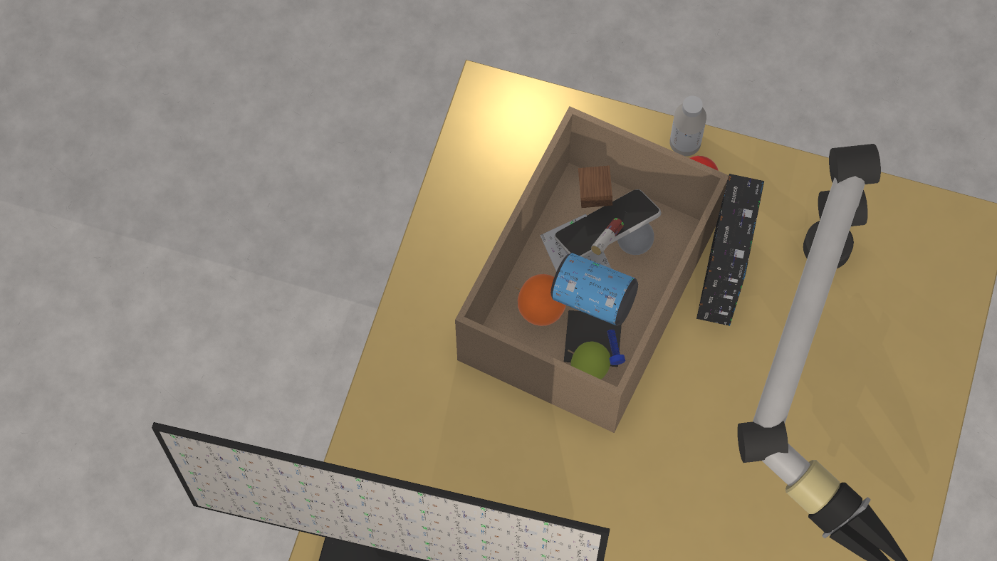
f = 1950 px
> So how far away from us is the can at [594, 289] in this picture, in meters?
2.81 meters
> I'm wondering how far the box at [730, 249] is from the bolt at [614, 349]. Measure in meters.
0.24 meters
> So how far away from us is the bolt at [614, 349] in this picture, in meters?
2.88 meters
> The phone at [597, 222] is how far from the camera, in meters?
2.92 meters
